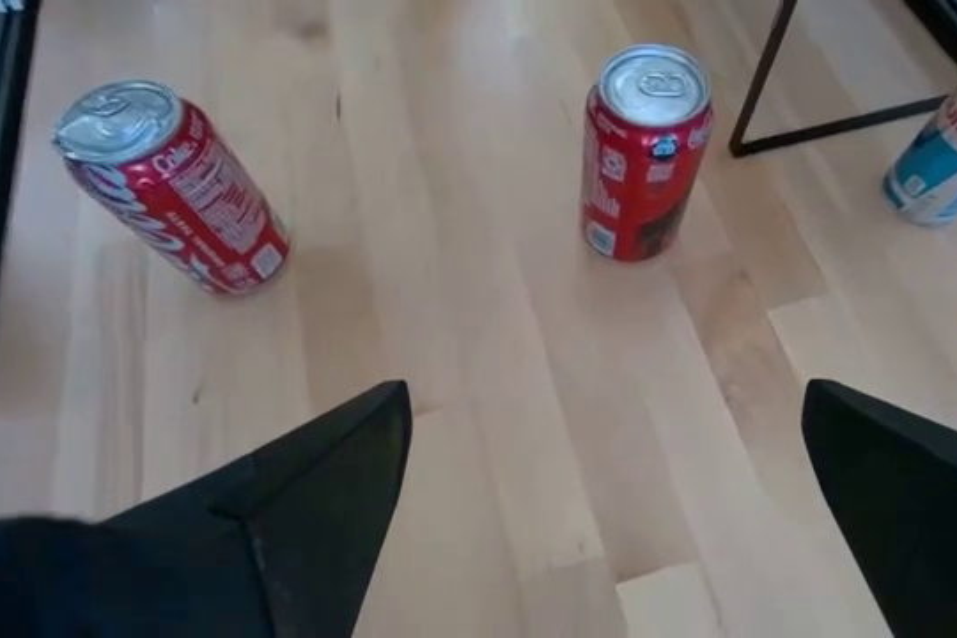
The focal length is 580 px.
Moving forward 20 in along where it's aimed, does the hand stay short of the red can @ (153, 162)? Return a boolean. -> false
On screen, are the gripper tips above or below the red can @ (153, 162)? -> below
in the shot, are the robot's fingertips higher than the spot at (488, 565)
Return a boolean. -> true
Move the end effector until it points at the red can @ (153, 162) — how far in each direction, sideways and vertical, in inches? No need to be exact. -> 8 left, 1 up
